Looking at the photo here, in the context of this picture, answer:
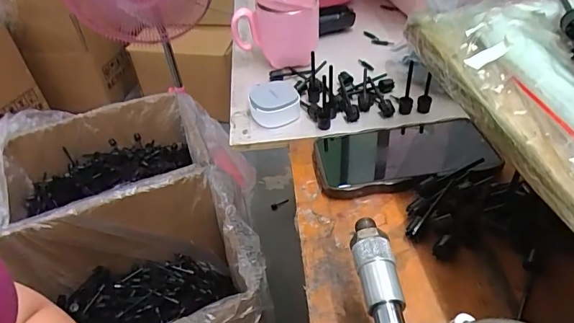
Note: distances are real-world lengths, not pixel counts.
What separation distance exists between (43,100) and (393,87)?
164.6cm

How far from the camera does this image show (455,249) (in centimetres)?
31.7

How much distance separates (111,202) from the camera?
30.06 inches

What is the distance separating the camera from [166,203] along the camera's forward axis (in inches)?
31.98

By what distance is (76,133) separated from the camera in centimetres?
101.9

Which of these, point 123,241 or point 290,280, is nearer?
point 123,241

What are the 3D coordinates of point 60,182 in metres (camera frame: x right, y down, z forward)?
(-0.553, 0.052, 1.017)

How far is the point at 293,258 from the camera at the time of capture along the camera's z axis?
1182 mm

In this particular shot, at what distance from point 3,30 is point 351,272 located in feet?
5.438

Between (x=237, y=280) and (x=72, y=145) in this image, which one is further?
(x=72, y=145)

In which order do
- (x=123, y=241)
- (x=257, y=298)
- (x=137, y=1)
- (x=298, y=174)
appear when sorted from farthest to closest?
(x=137, y=1)
(x=123, y=241)
(x=257, y=298)
(x=298, y=174)

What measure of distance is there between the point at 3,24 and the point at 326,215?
5.318 feet

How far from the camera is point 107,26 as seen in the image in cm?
96.5

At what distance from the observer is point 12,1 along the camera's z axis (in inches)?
61.20

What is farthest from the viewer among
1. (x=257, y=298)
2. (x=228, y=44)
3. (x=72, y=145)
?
(x=228, y=44)

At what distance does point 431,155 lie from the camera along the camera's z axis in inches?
21.59

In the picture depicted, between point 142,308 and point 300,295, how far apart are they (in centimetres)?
45.3

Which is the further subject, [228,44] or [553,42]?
[228,44]

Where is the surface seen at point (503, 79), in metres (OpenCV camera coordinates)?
(0.127, -0.048, 0.245)

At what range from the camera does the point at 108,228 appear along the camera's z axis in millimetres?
794

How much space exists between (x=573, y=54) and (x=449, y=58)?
0.068 meters

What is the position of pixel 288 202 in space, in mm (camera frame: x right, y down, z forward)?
(6, 130, 1330)

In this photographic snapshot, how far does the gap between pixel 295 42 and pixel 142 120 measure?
24.20 inches
